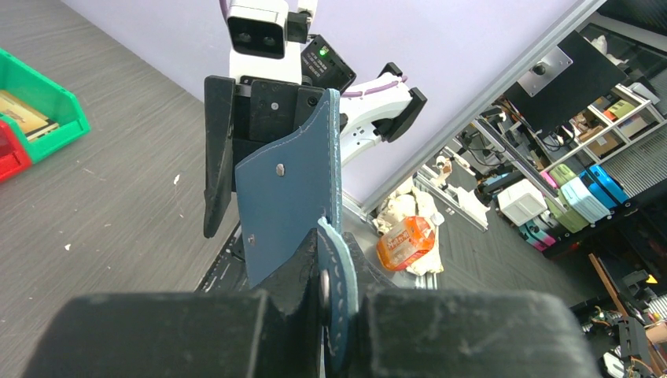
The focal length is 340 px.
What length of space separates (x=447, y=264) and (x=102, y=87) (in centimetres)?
284.1

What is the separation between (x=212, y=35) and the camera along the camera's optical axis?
2.695ft

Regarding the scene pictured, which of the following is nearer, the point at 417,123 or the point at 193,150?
the point at 193,150

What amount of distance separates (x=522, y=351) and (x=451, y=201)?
4.971 ft

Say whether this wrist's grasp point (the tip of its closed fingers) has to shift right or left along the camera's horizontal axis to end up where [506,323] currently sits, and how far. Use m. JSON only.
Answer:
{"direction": "right", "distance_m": 0.019}

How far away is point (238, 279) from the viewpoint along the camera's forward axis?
63.4 cm

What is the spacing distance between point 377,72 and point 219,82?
0.619 meters

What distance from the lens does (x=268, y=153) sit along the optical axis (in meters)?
0.185

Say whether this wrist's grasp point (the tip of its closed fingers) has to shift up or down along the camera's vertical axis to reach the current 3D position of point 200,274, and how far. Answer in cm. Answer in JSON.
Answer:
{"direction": "down", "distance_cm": 12.8}

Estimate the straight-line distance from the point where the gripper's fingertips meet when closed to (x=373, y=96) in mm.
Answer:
397

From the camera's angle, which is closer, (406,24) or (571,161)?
(406,24)

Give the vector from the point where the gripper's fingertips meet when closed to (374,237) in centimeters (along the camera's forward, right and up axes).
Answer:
(83.5, 12.3, -11.6)

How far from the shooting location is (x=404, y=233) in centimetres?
87.3

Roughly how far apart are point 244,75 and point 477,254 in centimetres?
359.9

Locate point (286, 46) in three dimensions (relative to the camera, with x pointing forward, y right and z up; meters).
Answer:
(0.272, -0.037, 0.116)

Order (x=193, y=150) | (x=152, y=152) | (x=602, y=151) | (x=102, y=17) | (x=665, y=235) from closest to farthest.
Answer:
(x=152, y=152) < (x=193, y=150) < (x=102, y=17) < (x=665, y=235) < (x=602, y=151)

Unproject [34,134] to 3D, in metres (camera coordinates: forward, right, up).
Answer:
(0.556, -0.495, 0.094)

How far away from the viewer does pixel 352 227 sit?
95.4cm

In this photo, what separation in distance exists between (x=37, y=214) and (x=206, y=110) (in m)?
0.431

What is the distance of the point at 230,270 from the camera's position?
63.7cm

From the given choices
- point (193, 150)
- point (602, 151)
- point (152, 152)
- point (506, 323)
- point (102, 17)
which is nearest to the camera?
point (506, 323)

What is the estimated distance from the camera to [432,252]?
0.999 m

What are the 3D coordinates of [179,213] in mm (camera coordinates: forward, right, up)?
(648, -294, -43)

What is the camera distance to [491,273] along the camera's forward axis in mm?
3365

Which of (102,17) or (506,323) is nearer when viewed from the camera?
(506,323)

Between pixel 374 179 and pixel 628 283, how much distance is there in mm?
2912

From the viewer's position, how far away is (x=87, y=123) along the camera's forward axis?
1.966ft
